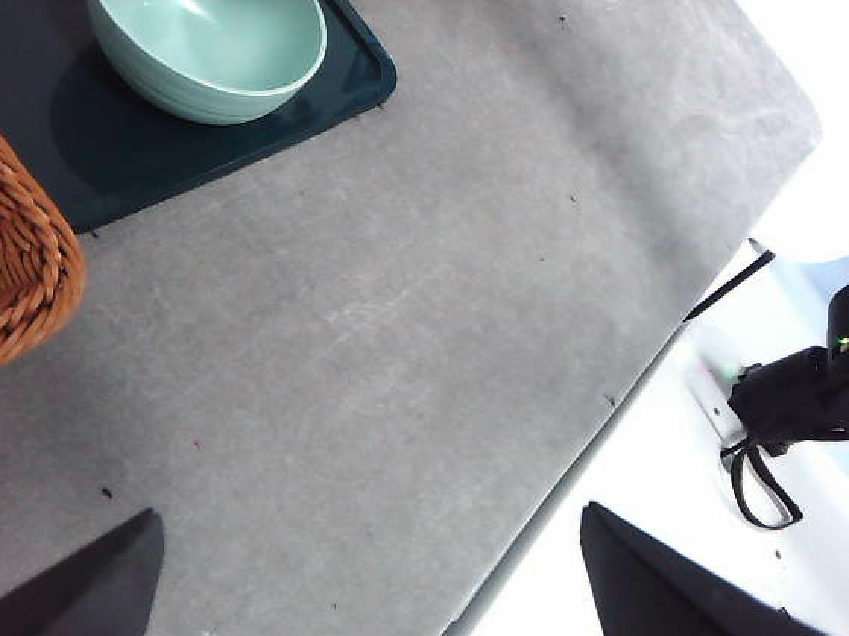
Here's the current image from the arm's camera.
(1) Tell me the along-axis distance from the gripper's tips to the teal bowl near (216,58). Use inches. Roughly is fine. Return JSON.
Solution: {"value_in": 13}
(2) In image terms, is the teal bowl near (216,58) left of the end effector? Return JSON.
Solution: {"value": true}
